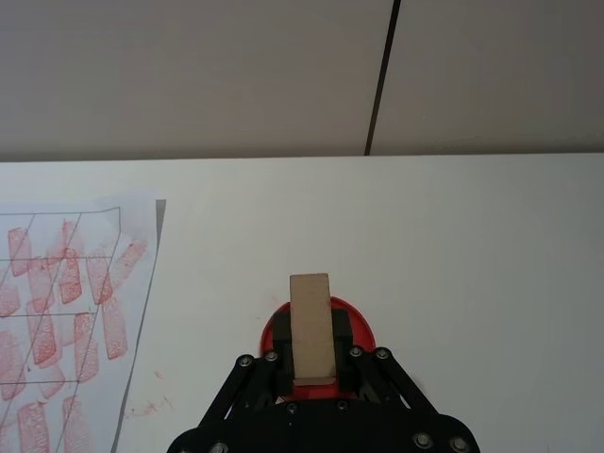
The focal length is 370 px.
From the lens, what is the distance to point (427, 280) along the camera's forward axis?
0.792 ft

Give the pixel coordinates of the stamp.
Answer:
(311, 327)

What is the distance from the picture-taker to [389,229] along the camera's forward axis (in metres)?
0.260

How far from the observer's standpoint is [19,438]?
190 mm

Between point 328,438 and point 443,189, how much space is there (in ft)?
0.720

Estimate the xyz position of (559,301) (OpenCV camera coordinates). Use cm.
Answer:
(16.6, 4.8, 23.5)

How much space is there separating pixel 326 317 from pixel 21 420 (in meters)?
0.173

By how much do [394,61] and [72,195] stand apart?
0.796 feet

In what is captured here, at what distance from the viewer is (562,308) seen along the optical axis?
0.233 m

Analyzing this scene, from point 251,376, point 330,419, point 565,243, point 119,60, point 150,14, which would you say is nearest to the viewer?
point 330,419

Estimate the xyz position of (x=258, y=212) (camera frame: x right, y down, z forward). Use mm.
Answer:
(-29, -10, 264)

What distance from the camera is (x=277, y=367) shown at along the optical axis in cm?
15.0

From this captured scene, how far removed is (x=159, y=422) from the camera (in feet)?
0.641

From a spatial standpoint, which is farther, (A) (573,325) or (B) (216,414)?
(A) (573,325)

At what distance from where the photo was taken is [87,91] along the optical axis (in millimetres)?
247

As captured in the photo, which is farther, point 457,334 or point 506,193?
point 506,193

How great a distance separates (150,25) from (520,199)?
10.83 inches

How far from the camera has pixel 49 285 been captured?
233 mm
